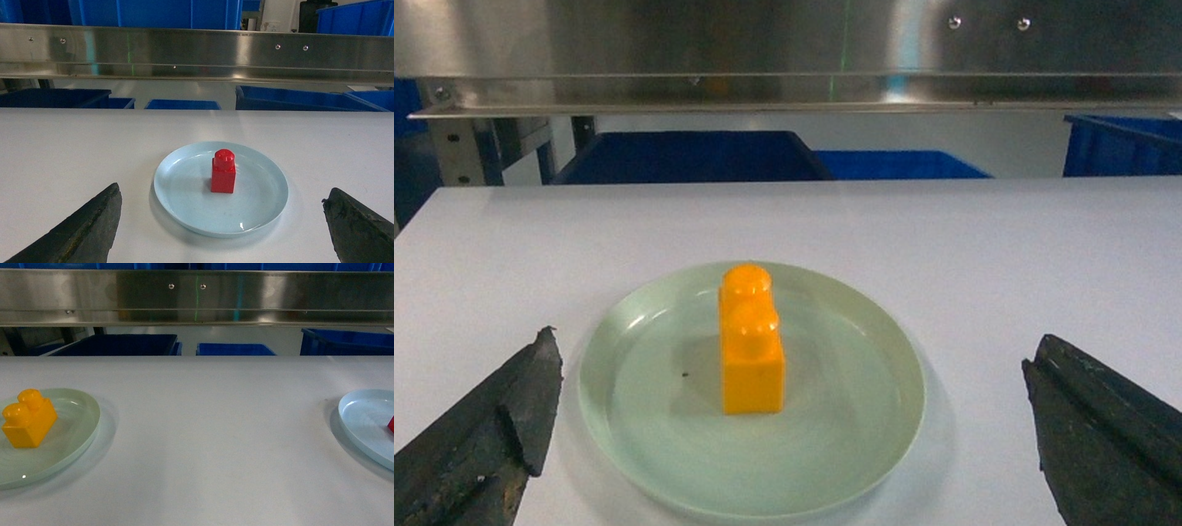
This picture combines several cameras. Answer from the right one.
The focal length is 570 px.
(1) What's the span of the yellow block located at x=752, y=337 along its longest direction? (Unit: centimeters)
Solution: Approx. 7.7cm.
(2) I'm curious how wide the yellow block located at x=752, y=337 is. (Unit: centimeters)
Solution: Approx. 2.9cm.
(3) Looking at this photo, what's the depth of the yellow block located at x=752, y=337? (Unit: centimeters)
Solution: Approx. 27.3cm.
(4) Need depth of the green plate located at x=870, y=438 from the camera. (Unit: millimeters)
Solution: Approx. 279mm.
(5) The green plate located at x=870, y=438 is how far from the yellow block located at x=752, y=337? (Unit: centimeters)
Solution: Approx. 7.7cm.
